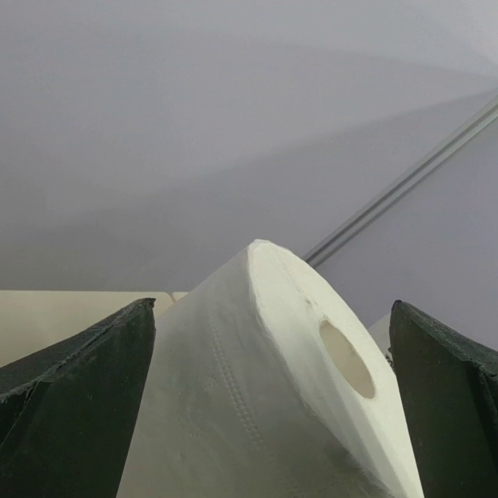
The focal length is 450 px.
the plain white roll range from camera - 12.8 cm.
